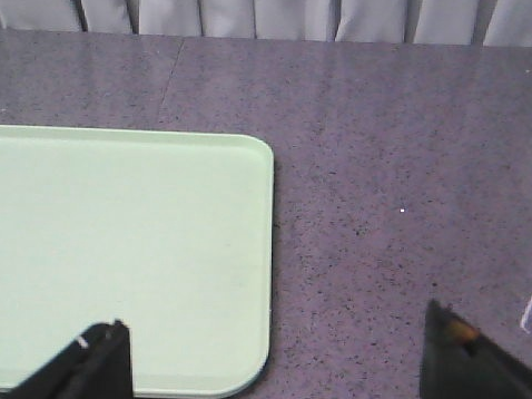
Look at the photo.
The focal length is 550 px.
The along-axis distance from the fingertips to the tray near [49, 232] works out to 28.5cm.
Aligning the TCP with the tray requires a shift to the left.
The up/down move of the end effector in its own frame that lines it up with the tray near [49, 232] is 9.3cm down.
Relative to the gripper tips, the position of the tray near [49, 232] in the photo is higher.
